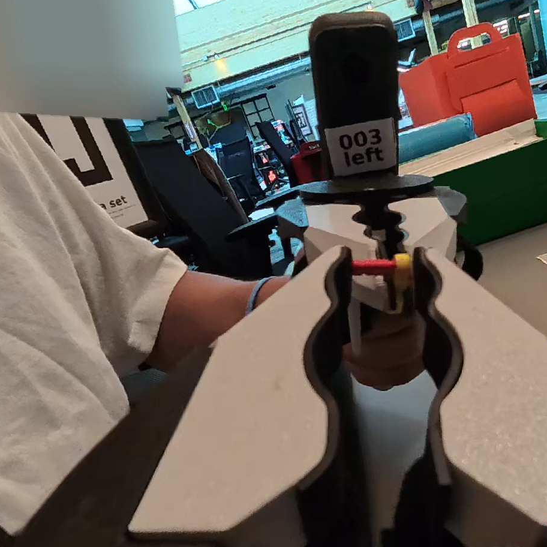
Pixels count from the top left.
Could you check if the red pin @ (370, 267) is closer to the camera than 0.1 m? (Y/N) N
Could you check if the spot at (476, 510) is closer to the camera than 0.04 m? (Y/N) N
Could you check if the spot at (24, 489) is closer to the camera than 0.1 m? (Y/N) N
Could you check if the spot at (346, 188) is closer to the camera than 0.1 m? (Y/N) N
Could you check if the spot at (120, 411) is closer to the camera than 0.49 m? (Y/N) Y
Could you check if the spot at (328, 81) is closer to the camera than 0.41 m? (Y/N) Y
